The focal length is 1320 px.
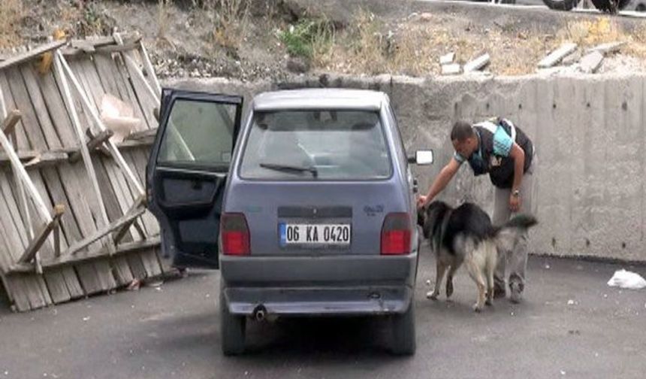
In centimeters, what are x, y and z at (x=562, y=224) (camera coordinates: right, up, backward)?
(242, -35, -1332)

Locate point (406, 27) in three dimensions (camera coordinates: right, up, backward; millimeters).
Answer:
(1055, 2039, -16625)

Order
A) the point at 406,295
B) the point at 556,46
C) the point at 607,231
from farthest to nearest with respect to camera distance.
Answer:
the point at 556,46, the point at 607,231, the point at 406,295

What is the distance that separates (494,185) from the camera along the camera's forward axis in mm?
11344

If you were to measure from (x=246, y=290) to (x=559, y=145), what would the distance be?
18.1ft

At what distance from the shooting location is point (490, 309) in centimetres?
1089

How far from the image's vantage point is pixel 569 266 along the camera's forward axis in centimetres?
1302

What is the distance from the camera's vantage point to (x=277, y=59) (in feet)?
51.9

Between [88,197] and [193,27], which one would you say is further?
[193,27]

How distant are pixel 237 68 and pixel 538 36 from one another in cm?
377

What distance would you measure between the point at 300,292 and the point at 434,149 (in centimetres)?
566

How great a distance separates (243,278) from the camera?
28.6 feet

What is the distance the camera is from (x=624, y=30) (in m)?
16.0

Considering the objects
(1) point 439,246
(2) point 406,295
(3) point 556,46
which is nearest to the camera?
(2) point 406,295

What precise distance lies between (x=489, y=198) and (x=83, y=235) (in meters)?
4.42

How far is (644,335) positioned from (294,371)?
283 cm

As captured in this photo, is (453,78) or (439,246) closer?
(439,246)

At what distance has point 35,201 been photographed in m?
11.0

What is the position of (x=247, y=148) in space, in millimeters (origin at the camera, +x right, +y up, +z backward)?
(-517, 280, -9031)

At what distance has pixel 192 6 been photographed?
1661cm

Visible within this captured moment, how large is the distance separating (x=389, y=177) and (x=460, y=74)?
19.2 ft

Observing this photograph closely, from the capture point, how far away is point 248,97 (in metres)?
14.1
